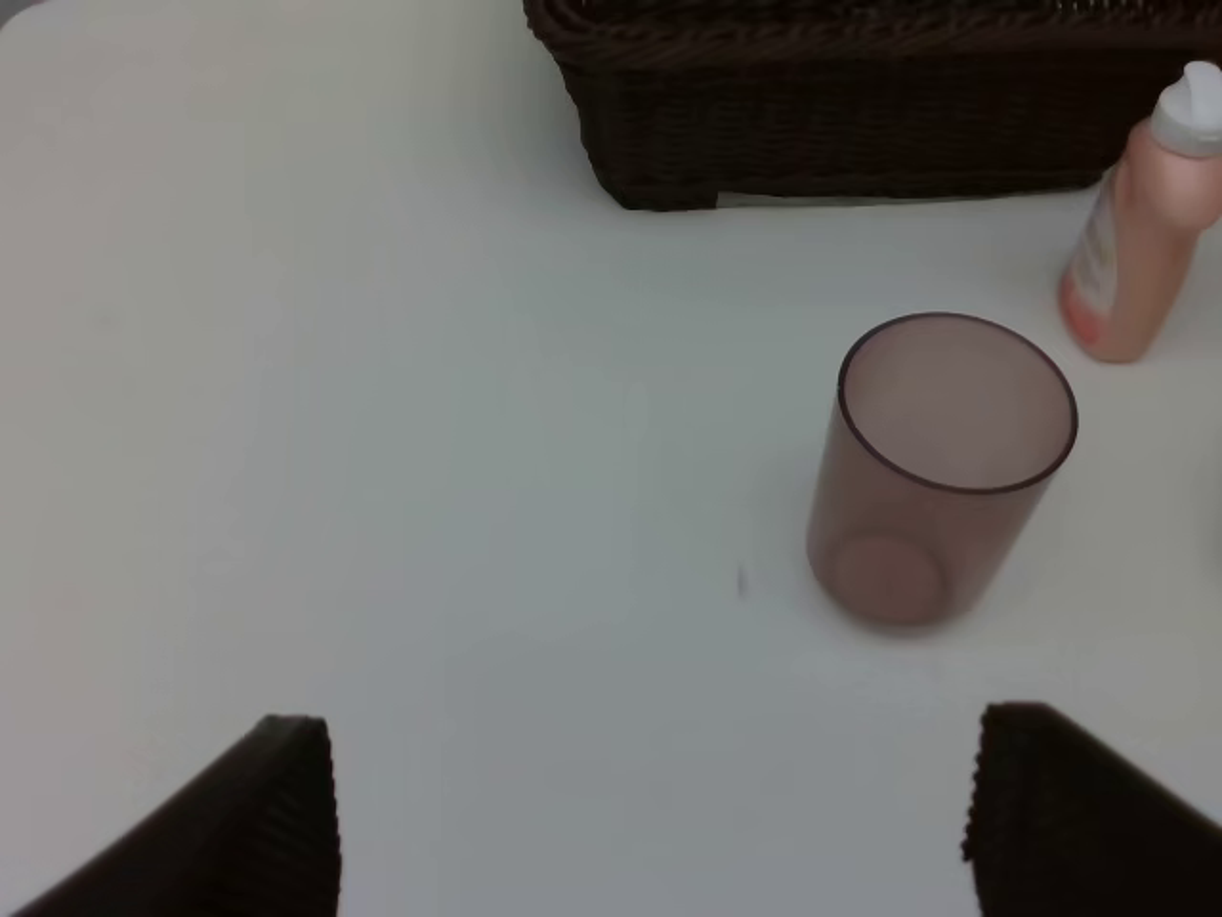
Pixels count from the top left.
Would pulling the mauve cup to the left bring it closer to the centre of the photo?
yes
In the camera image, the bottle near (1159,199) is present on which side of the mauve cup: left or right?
right
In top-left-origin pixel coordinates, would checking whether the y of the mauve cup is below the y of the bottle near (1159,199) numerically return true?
no
